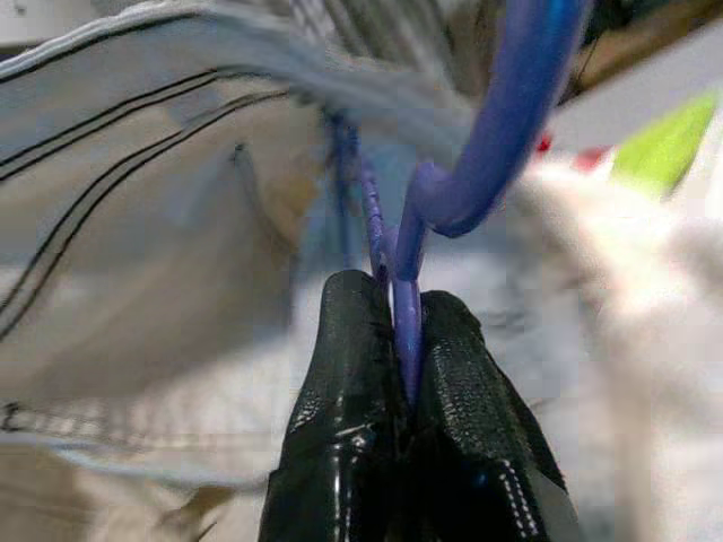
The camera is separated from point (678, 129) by 0.346 m.
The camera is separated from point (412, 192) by 0.064 m.
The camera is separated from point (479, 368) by 0.066 m.
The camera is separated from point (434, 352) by 0.068 m.
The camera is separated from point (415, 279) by 0.079 m.
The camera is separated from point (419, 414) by 0.064 m.
